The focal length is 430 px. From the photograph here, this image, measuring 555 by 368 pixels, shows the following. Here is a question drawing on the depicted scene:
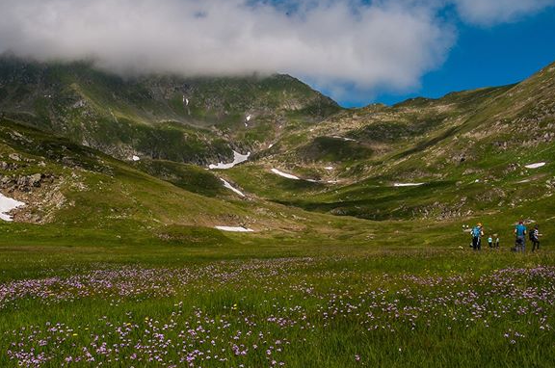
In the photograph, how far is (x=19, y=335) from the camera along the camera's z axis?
9537mm

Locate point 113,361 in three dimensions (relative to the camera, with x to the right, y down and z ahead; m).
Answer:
(-3.07, 3.29, 7.82)

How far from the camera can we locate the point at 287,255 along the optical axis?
180ft

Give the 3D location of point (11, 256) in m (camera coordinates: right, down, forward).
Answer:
(-31.90, 8.80, 48.11)

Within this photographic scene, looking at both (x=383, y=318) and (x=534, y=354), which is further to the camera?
(x=383, y=318)

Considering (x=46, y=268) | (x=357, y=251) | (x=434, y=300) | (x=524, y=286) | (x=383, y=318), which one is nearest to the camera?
(x=383, y=318)

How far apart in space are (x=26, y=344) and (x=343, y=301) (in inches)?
357

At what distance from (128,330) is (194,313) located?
2.55 m

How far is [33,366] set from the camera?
7483mm

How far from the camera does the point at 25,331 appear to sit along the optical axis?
10009 mm

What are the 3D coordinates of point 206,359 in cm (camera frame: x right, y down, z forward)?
(-134, 320, 796)

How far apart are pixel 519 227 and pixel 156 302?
39.5 metres

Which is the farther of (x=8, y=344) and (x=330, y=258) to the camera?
(x=330, y=258)

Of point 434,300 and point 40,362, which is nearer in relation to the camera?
point 40,362

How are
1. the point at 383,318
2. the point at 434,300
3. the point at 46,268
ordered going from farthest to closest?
1. the point at 46,268
2. the point at 434,300
3. the point at 383,318

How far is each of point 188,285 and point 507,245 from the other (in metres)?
79.6

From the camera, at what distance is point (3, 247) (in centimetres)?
6680

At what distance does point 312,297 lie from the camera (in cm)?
1492

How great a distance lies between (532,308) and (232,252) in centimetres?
5938

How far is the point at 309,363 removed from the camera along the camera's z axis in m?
7.87

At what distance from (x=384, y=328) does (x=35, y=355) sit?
24.3ft

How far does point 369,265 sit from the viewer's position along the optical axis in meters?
27.0

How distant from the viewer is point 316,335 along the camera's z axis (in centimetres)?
976
